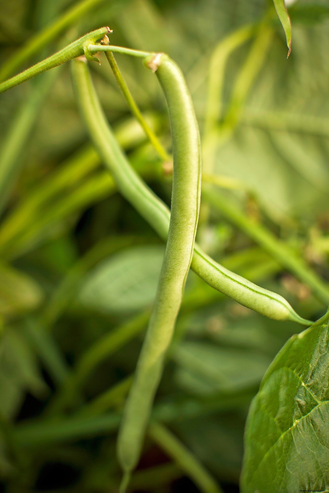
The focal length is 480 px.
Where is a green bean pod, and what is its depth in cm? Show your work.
Position in the image: (170, 262)
Opposite edges: (126, 477), (176, 66)
Span in pixels = sqrt((176 - 126)^2 + (477 - 66)^2) = 414 px
Physical span: about 12.0 cm
Distance = focal length * physical span / span in pixels = 480 * 12.0 / 414 = 13.9 cm
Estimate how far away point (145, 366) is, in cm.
16.5
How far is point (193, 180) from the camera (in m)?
0.134
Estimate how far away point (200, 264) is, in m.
0.144
